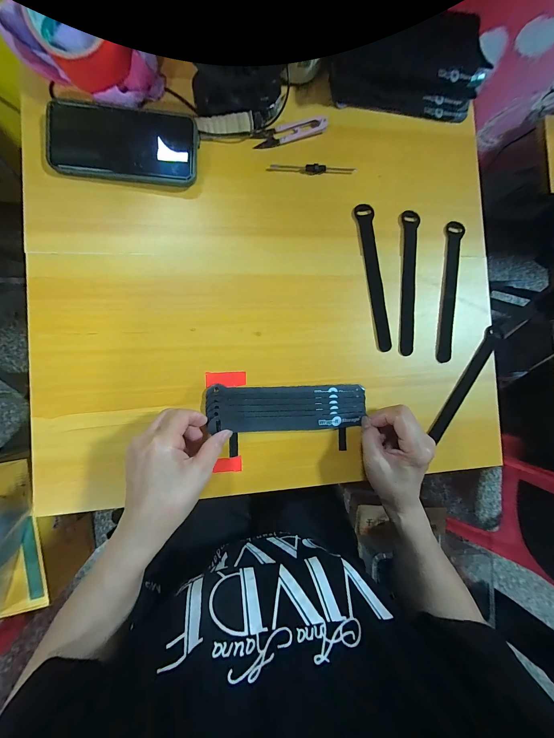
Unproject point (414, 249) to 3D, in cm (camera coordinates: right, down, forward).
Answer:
(18.9, -16.4, 37.0)

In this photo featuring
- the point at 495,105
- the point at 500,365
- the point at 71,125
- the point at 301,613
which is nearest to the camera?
the point at 301,613

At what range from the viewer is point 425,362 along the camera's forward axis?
36.6 centimetres

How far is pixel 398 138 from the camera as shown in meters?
0.366

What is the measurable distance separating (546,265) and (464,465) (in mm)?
348

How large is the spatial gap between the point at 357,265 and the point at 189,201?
0.761ft

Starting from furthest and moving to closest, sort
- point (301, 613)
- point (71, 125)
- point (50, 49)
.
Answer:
point (71, 125) → point (50, 49) → point (301, 613)

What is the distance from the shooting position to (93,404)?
0.310 m

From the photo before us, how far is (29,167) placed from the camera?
0.308 m

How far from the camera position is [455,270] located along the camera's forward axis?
1.230 ft

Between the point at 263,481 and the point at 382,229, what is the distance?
36.7 cm

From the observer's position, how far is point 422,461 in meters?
0.279

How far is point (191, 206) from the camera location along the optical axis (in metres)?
0.347

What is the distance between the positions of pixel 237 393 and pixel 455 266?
34.6 centimetres

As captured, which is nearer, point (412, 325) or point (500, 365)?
point (412, 325)

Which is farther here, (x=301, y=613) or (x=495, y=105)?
(x=495, y=105)

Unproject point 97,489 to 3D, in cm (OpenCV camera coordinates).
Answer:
(-20.7, 13.9, 31.0)

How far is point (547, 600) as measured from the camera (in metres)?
1.064

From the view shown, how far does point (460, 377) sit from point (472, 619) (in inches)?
11.40

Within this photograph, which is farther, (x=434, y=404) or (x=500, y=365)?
(x=500, y=365)

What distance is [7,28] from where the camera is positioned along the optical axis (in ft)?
0.922

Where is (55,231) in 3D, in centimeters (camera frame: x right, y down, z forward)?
(-26.4, -16.4, 32.1)

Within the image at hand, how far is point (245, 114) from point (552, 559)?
1.007m
